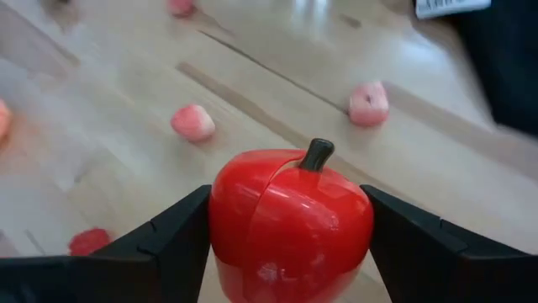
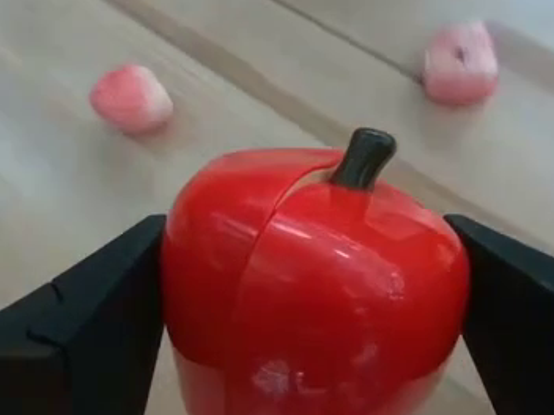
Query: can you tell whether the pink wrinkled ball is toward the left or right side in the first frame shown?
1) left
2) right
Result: 2)
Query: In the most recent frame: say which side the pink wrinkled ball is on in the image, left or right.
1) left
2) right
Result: 2)
